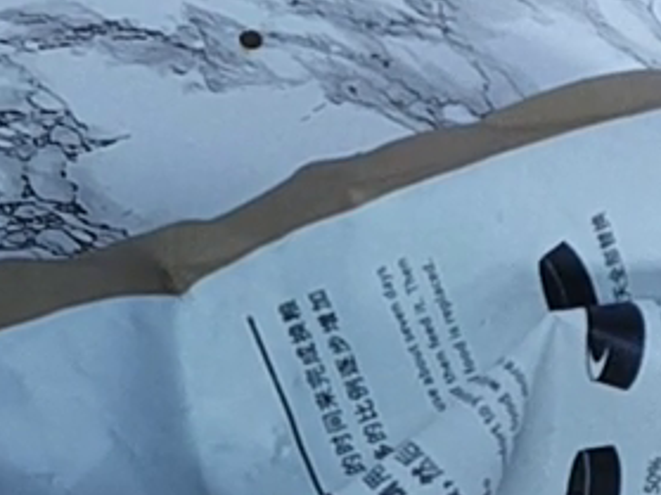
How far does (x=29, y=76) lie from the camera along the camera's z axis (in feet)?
0.98

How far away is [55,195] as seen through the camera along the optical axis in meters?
0.28

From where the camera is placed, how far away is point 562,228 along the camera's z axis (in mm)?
189

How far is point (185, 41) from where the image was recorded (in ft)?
1.04

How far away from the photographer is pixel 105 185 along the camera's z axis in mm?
281

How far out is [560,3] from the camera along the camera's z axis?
36.9 centimetres

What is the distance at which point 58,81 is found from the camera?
299 millimetres

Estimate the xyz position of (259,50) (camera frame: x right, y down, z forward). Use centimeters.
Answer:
(-2.6, -7.9, 32.1)

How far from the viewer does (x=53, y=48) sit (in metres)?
0.31

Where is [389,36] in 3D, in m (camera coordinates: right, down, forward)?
(0.027, -0.088, 0.337)

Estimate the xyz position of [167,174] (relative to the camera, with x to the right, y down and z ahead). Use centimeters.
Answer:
(-5.8, -2.7, 28.8)

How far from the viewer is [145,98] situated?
30.1 centimetres
